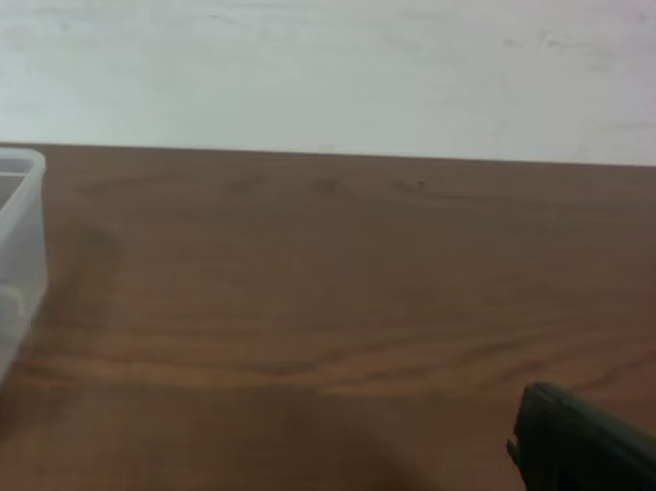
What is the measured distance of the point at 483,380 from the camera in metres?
0.36

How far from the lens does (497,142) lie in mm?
641

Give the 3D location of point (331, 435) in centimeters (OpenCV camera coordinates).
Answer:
(0.1, 10.1, 30.4)

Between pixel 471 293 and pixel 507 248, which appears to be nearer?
pixel 471 293

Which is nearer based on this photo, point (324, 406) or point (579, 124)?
point (324, 406)

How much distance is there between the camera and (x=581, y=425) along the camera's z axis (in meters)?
0.09

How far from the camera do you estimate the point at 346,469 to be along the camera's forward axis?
0.29 metres

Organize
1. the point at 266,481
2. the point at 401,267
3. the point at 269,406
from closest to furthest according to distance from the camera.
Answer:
the point at 266,481, the point at 269,406, the point at 401,267

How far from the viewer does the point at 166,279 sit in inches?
15.66

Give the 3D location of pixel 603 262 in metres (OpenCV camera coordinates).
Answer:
(0.223, 0.013, 0.493)

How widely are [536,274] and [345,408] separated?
0.724 feet

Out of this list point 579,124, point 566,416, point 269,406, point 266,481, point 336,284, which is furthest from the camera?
point 579,124

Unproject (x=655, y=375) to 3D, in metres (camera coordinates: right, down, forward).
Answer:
(0.202, 0.081, 0.382)

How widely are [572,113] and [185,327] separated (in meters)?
0.49

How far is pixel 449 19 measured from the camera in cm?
55.7

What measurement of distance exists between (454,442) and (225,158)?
1.257ft

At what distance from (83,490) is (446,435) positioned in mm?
190

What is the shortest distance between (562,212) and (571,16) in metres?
0.19

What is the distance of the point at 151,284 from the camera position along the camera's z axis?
390 mm

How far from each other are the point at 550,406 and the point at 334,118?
531mm

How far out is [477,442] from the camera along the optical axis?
31.5 centimetres

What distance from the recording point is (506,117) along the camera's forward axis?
625 millimetres

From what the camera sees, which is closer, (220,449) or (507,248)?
(220,449)
